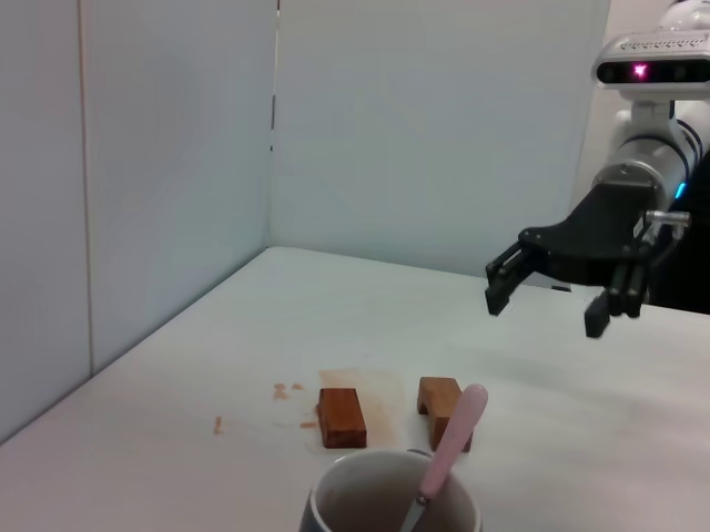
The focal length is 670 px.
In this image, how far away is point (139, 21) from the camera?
1.818 feet

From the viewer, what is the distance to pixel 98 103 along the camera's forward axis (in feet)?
1.702

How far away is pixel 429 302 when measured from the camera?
2.585ft

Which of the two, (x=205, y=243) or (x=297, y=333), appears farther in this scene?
(x=205, y=243)

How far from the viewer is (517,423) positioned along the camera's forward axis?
1.810 ft

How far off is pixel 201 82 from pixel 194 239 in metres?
0.161

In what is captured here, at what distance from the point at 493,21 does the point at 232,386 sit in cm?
53.6

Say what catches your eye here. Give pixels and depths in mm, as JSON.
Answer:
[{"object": "wooden blocks", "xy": [440, 398], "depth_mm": 519}]

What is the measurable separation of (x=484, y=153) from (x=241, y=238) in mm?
326

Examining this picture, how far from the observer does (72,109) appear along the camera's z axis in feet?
1.614

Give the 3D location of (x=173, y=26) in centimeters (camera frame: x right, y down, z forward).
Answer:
(-15.5, -21.7, 60.8)

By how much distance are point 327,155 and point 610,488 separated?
55.5 cm

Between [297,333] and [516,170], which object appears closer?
[297,333]

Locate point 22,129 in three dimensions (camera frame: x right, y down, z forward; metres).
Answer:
(-0.212, -0.091, 0.446)

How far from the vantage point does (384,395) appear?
57.7 centimetres

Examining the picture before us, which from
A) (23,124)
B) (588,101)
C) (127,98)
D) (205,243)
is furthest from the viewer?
(588,101)

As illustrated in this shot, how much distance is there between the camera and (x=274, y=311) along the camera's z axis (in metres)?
0.729

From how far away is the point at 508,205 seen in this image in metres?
0.876
